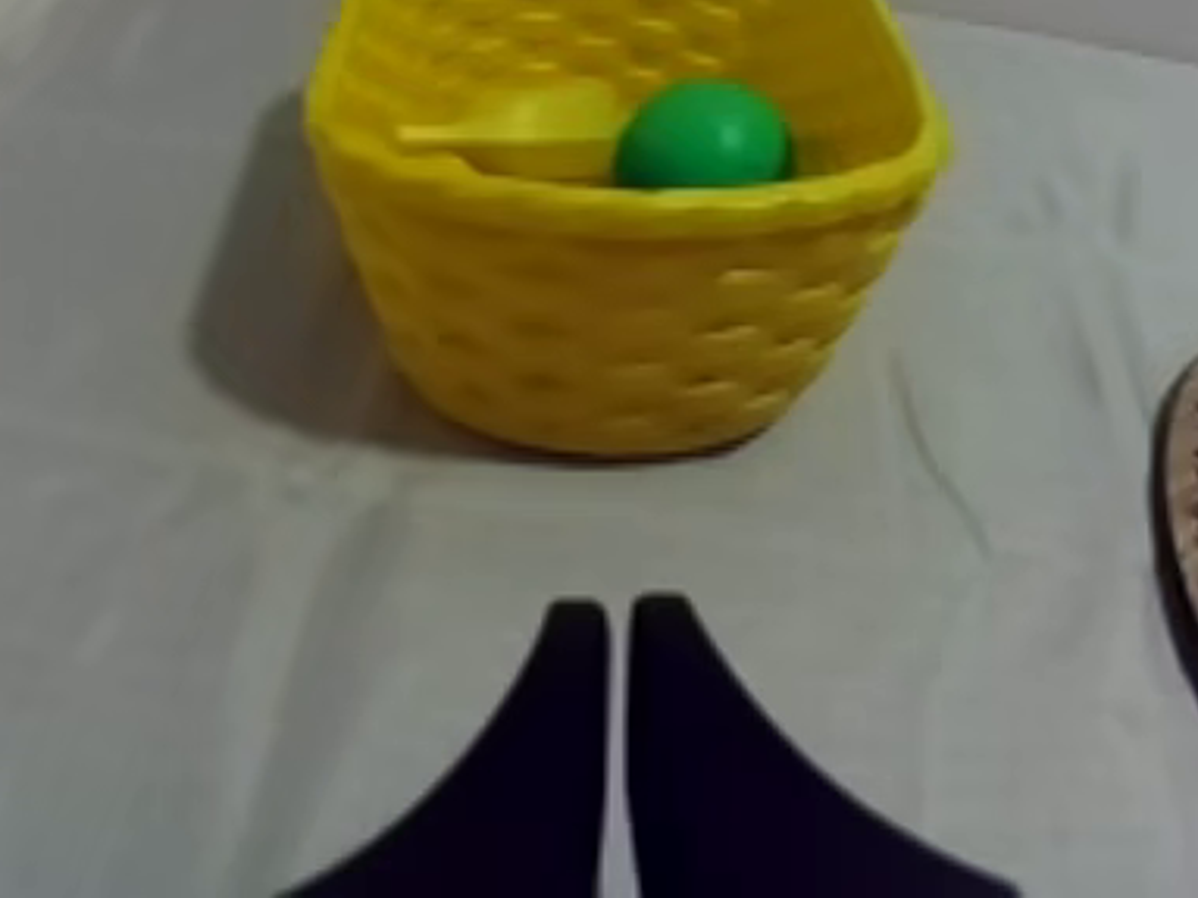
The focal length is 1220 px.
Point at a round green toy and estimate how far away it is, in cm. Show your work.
Location: (705, 132)
Edge pixels: (620, 134), (789, 134)
Apparent size = 789 − 620 = 169 px
True size ≈ 6.3 cm
Distance = focal length × true size ÷ apparent size = 1220 × 6.3 ÷ 169 = 45.5 cm
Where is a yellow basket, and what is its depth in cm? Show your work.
Location: (605, 333)
Edge pixels: (308, 106), (902, 229)
Apparent size = √((902 − 308)² + (229 − 106)²) = 607 px
True size ≈ 16.7 cm
Distance = focal length × true size ÷ apparent size = 1220 × 16.7 ÷ 607 = 33.6 cm
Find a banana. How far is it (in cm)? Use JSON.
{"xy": [520, 123], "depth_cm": 51.1}
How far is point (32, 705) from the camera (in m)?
0.30
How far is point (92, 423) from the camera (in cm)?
38.5
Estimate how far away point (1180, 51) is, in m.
0.64
